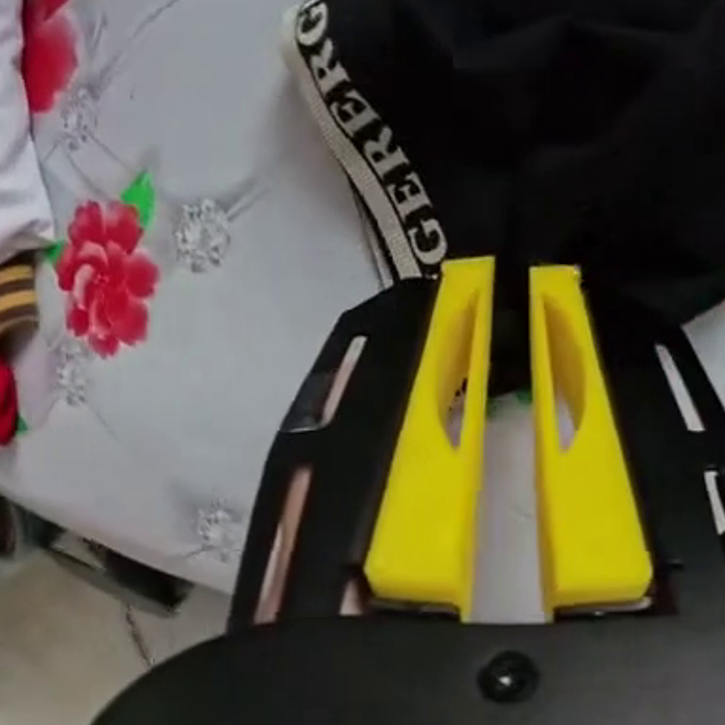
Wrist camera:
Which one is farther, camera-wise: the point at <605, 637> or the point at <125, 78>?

the point at <125, 78>

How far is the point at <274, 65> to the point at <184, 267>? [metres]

0.101 m

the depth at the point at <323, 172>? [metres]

0.213 m

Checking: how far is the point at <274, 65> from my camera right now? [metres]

0.213 m

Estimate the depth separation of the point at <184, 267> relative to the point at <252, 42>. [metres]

0.034 m

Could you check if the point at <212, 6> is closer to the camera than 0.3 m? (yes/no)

yes

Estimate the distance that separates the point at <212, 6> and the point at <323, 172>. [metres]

0.108 m

